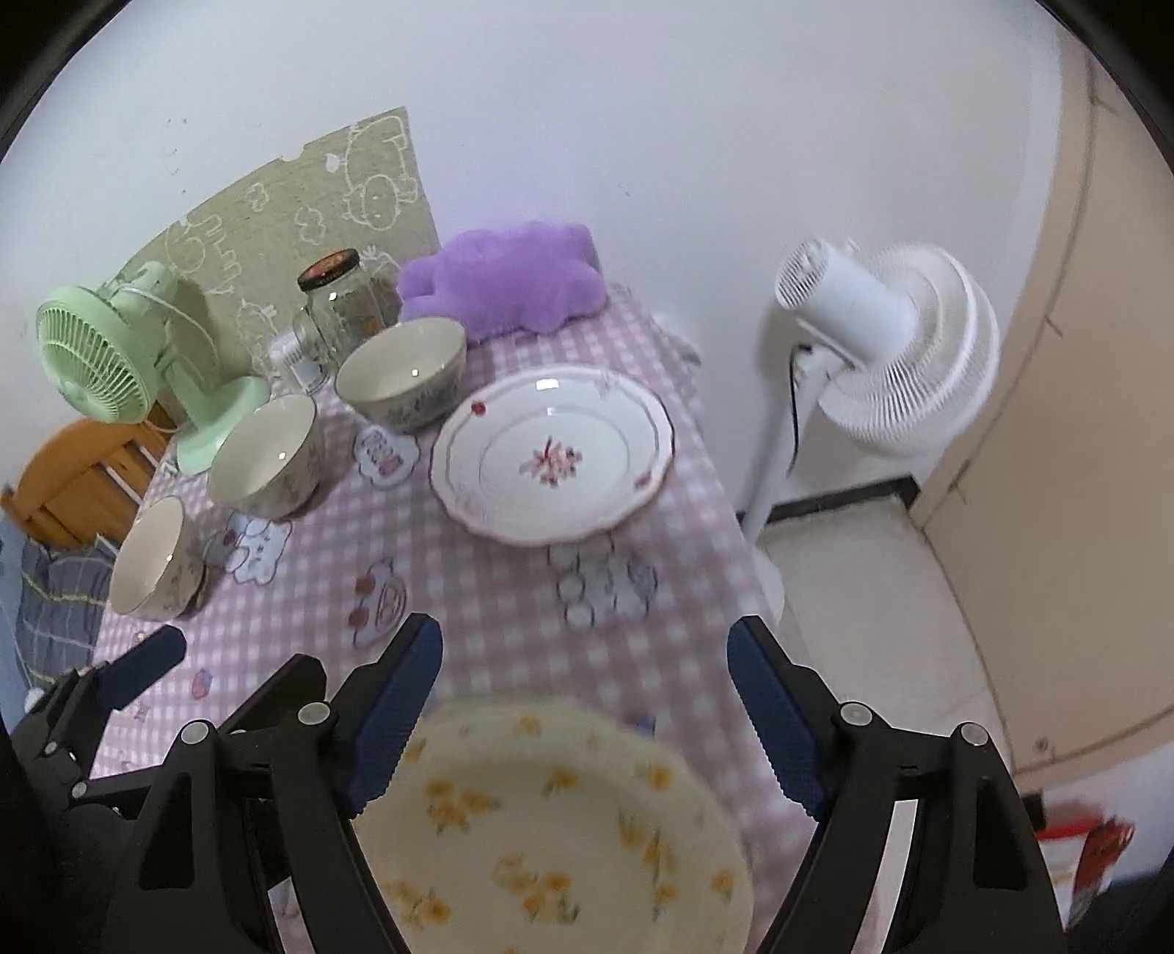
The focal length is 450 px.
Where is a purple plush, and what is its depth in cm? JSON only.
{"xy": [532, 276], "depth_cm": 41.6}
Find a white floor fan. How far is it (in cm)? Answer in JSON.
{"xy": [902, 359], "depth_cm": 39.5}
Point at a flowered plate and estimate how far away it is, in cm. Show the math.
Pixel: (556, 452)
Edge pixels: (430, 470), (673, 439)
Apparent span = √((673 - 430)² + (470 - 439)²) = 245 px
Actual span ≈ 17.4 cm
Distance = focal length × actual span / apparent span = 450 × 17.4 / 245 = 32.0 cm
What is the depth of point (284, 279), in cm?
43.0
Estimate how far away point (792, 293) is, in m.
0.416
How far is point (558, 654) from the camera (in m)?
0.259
